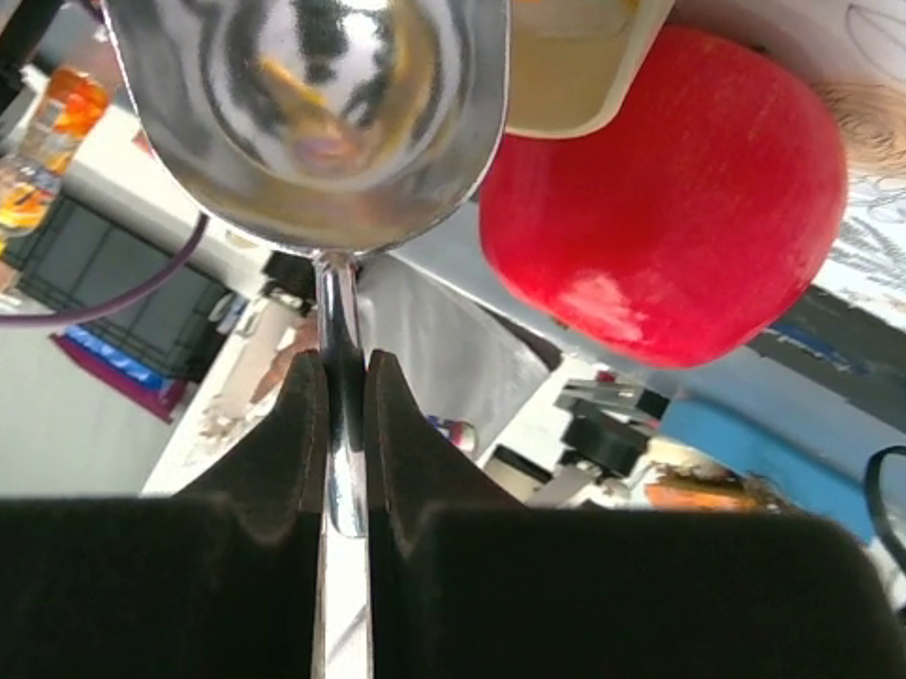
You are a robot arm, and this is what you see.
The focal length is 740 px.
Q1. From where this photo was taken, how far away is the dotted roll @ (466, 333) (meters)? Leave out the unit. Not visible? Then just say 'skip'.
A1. skip

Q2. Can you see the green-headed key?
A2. no

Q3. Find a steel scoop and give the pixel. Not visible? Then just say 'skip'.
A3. (305, 0)

